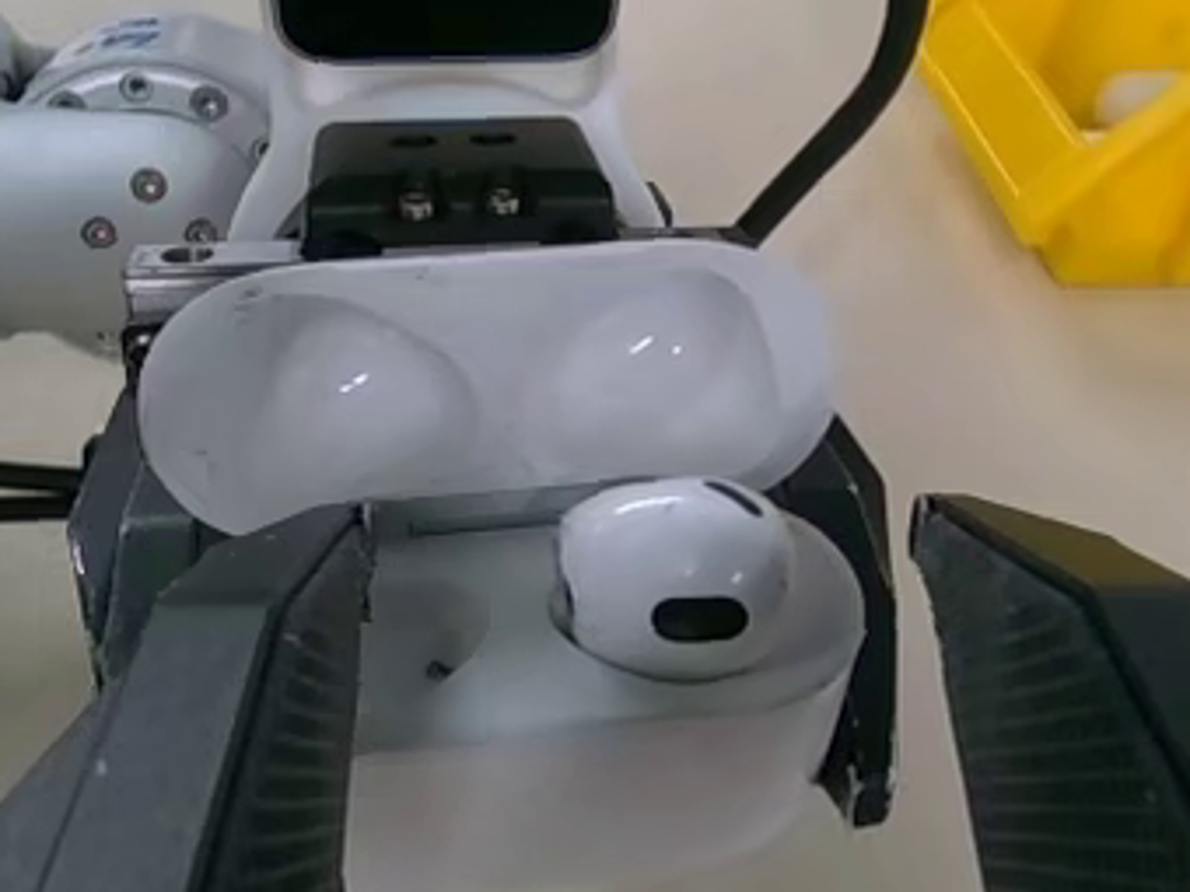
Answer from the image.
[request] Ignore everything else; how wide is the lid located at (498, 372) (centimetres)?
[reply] About 1.9 cm across.
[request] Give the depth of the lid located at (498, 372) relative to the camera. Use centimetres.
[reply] Looks like 11.0 cm.
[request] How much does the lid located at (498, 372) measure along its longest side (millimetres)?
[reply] Roughly 54 mm at its longest.
